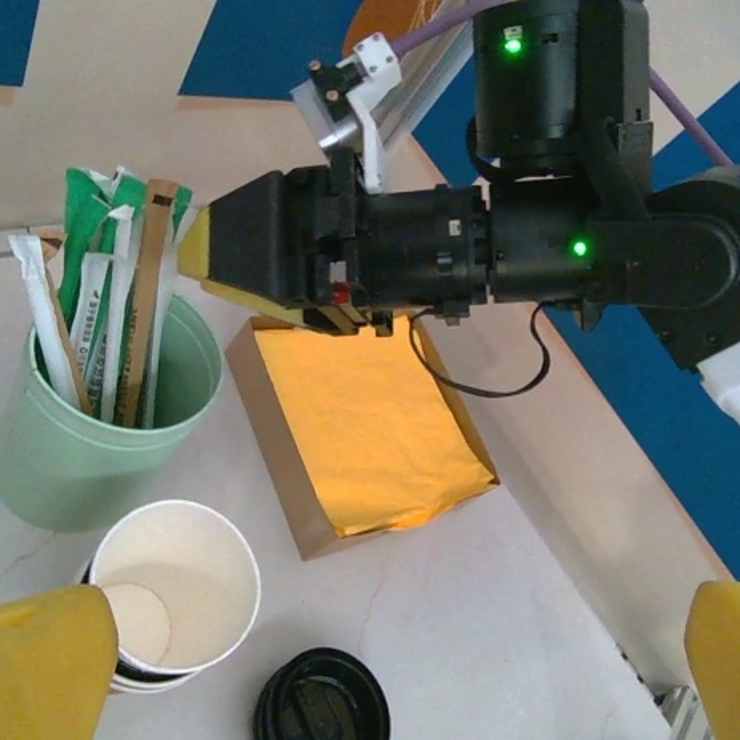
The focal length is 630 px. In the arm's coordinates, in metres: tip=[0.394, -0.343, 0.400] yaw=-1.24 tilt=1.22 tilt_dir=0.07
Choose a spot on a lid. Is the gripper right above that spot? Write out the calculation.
Lid: pixel (322, 710)
Going straight down, the gripper lands: below the image
Error right in the image ≈ 0.171 m
Error up in the image ≈ 0.067 m
Image right, in the arm's axes = (cos(yaw), sin(yaw)) = (cos(-1.24), sin(-1.24)) = (0.325, -0.946)
Image up, in the arm's axes = (-sin(yaw), cos(yaw)) = (0.946, 0.325)
Move = error right · image right + error up · image up = 0.171 · (0.325, -0.946) + 0.067 · (0.946, 0.325) = (0.119, -0.140) m
New position = tip + move = (0.394, -0.343) + (0.119, -0.140) = (0.513, -0.483) m
Distance to move = √(0.119² + (-0.140)²) = 0.184 m
Lined up (within 0.02 m)? 0.184 ≥ 0.02, so no
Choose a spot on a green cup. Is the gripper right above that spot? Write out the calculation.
Green cup: pixel (71, 472)
Going straight down, the gripper lands: below the image
Error right in the image ≈ -0.036 m
Error up in the image ≈ 0.155 m
Image right, in the arm's axes = (cos(yaw), sin(yaw)) = (cos(-1.24), sin(-1.24)) = (0.325, -0.946)
Image up, in the arm's axes = (-sin(yaw), cos(yaw)) = (0.946, 0.325)
Move = error right · image right + error up · image up = -0.036 · (0.325, -0.946) + 0.155 · (0.946, 0.325) = (0.135, 0.084) m
New position = tip + move = (0.394, -0.343) + (0.135, 0.084) = (0.529, -0.259) m
Distance to move = √(0.135² + 0.084²) = 0.159 m
Lined up (within 0.02 m)? 0.159 ≥ 0.02, so no
